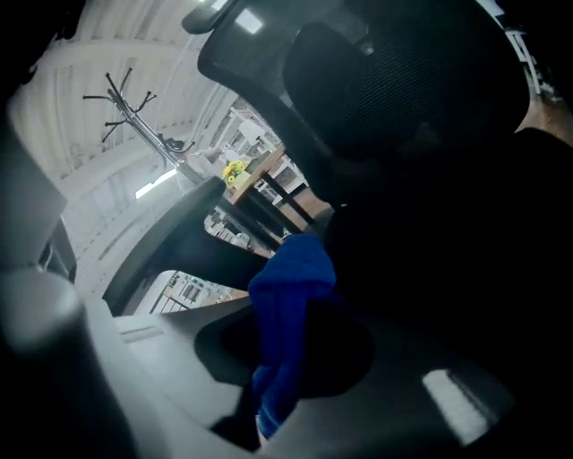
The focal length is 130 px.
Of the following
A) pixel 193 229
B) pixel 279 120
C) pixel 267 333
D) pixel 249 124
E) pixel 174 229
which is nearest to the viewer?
pixel 267 333

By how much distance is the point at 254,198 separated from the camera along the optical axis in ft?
2.91

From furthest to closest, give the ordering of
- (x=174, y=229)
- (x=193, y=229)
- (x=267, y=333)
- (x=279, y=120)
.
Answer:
(x=279, y=120) > (x=193, y=229) > (x=174, y=229) > (x=267, y=333)

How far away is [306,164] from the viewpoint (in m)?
0.23

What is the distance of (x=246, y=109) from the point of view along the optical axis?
2.07 metres

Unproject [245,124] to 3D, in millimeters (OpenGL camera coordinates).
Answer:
(-308, 754, -825)

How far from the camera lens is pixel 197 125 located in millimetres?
2101

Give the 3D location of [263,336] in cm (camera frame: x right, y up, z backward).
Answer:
(-1.6, -7.3, -7.6)

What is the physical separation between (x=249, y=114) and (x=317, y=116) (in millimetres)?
2899

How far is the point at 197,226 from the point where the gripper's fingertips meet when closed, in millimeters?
123

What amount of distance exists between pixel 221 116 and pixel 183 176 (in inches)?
118.07

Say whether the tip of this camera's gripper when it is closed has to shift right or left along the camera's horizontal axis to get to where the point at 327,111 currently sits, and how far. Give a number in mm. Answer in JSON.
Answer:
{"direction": "right", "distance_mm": 64}

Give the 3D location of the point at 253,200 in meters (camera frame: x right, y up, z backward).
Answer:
(-0.235, 0.187, -0.907)

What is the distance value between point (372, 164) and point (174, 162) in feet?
2.03

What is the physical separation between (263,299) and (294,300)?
20 millimetres

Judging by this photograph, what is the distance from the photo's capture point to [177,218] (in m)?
0.12

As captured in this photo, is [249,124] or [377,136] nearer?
[377,136]

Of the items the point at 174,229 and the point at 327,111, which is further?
the point at 327,111

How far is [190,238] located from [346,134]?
254 millimetres

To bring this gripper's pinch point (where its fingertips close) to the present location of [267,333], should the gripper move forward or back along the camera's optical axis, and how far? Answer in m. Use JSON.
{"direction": "back", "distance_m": 0.031}

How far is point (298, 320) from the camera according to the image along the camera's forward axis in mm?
77

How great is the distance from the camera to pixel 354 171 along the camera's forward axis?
0.698 feet

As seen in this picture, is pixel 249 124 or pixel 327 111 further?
pixel 249 124

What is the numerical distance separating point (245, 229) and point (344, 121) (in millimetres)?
474

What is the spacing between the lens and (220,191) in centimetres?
16.6

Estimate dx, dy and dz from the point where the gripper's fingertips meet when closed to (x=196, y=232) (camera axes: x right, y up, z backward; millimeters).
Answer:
(-103, 47, -39)

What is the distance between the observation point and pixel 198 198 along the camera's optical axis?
14.1 centimetres
